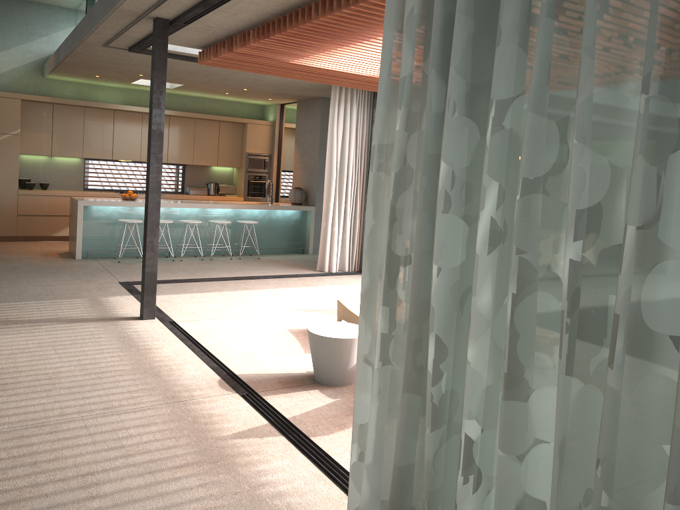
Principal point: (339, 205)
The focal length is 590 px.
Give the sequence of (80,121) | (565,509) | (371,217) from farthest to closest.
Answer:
(80,121) > (371,217) > (565,509)

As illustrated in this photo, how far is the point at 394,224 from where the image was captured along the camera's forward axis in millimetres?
2125

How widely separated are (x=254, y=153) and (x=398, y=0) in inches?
414

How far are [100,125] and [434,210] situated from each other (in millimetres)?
10415

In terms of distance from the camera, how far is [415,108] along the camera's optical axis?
2116mm

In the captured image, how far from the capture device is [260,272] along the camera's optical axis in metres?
8.81

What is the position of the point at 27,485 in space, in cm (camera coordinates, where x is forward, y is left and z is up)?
(280, 149, -133)

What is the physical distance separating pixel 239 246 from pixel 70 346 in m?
5.65

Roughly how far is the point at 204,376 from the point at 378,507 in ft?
8.30

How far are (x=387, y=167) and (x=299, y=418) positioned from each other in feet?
7.33

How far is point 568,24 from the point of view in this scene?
156 cm

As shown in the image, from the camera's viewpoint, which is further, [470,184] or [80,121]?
[80,121]

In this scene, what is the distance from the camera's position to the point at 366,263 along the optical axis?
2.22 m

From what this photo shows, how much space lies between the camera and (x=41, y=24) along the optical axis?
35.2 ft

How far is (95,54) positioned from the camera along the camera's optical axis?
7.95 metres

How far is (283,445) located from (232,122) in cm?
980

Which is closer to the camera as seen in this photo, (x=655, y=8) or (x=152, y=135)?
(x=655, y=8)

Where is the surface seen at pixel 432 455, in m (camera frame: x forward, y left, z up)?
(1.86, -0.29, -0.79)

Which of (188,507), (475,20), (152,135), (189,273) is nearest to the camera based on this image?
(475,20)

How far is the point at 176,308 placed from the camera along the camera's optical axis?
6.42m

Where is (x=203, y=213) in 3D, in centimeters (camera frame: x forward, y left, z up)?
(1007, 234, -13)

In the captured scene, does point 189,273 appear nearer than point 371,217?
No

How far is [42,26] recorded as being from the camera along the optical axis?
10751mm
